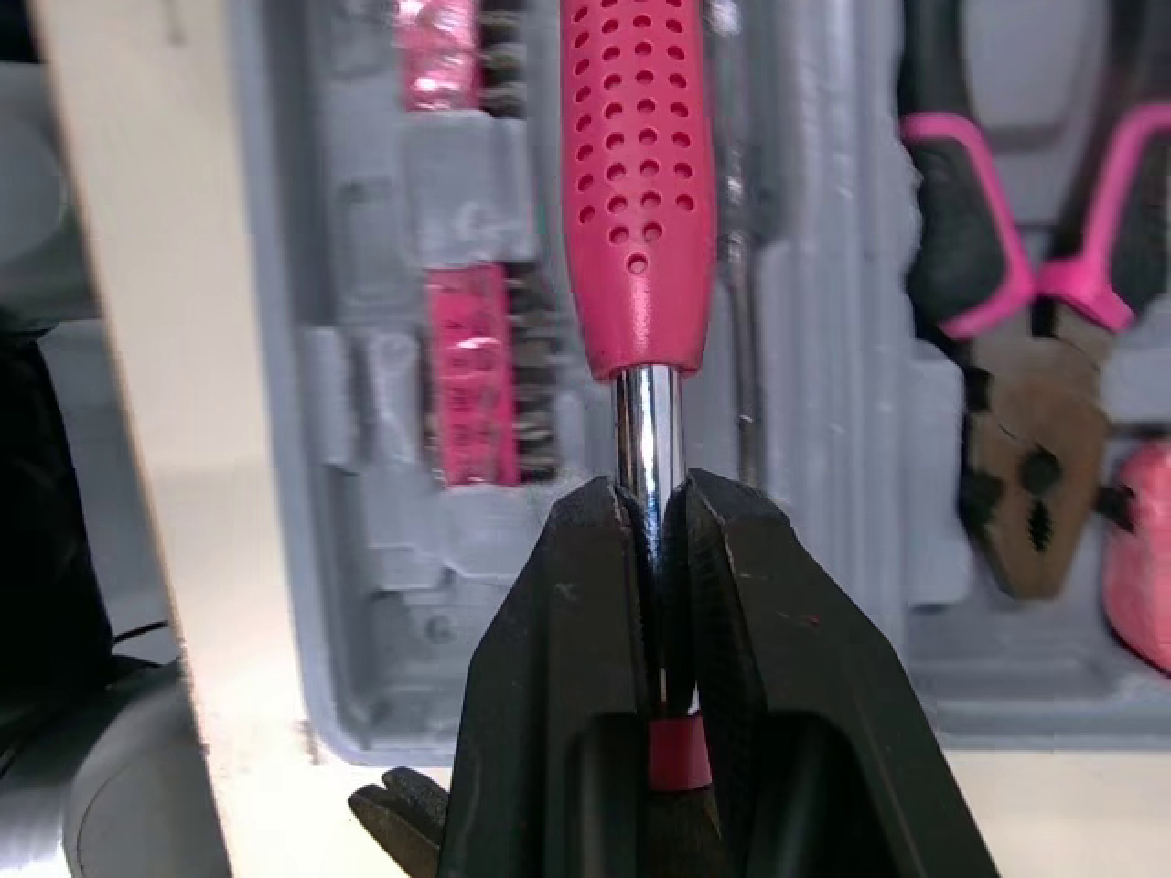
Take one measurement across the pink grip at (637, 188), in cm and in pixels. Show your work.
Actual size ~ 2.1 cm
Endpoints: (565, 190), (713, 186)
Size in pixels = sqrt((713 - 565)**2 + (190 - 186)**2) = 148 px
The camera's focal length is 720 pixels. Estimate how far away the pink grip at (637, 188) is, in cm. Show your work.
Depth = focal length * actual size / size in pixels = 720 * 2.1 / 148 = 10.2 cm
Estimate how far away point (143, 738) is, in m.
0.273
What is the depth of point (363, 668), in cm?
16.8
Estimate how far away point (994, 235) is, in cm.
14.0
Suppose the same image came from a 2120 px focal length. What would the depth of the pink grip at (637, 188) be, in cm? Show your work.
Depth = focal length * actual size / size in pixels = 2120 * 2.1 / 148 = 30.1 cm
